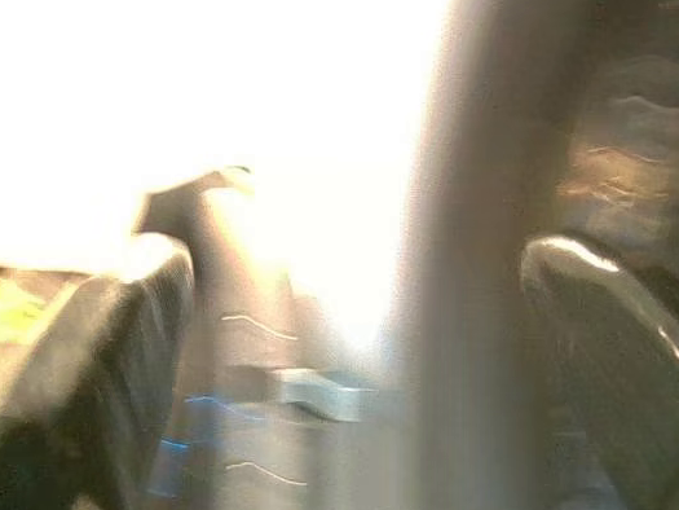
depth margin the spot at pixel (569, 291) over the spot at pixel (62, 344) - 2.5 cm
distance camera to the spot at pixel (633, 458) - 7.4 cm
range to the spot at pixel (592, 344) - 8.2 cm
spatial distance the spot at pixel (633, 458) to the spot at pixel (591, 330) - 1.9 cm
range to the spot at pixel (668, 324) - 6.6 cm
distance from camera to the spot at pixel (591, 330) - 8.2 cm
camera depth of the spot at pixel (154, 440) - 8.0 cm
